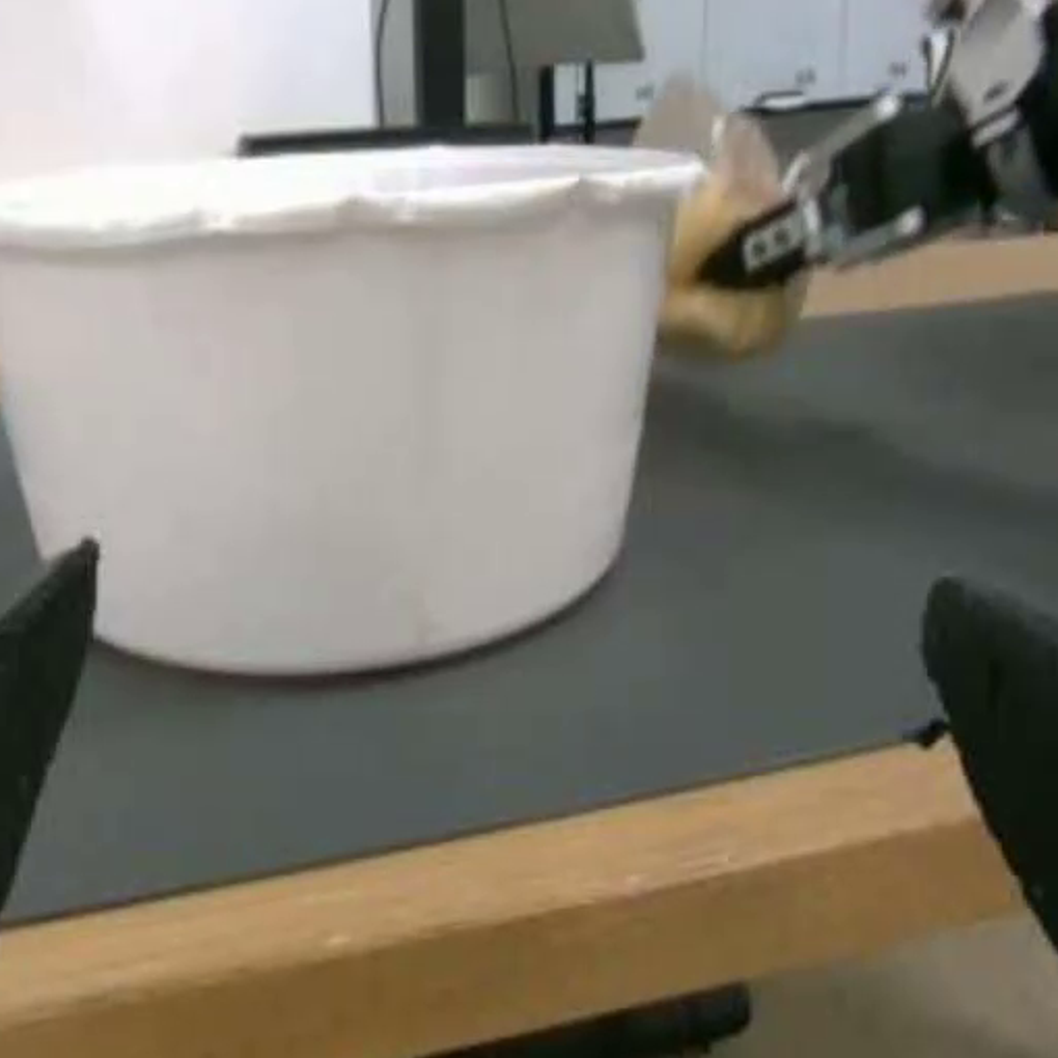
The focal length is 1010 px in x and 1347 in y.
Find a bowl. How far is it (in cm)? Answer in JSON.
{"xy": [316, 407], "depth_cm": 23.9}
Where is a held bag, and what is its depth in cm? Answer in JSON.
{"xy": [733, 320], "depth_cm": 43.5}
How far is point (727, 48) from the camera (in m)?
2.794
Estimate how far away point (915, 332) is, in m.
0.590
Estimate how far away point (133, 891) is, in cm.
20.9
